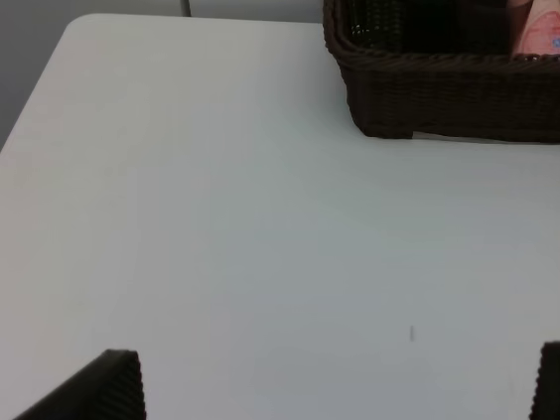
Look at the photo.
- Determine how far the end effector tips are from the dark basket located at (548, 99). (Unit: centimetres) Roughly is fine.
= 42
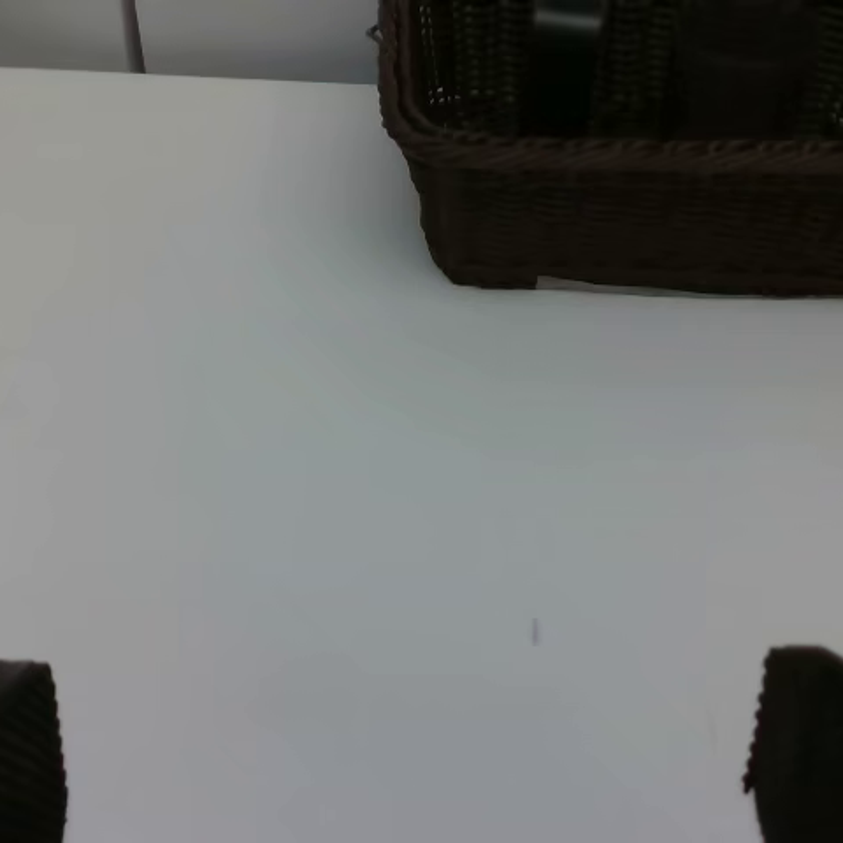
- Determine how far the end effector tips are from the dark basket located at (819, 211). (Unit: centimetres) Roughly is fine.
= 43
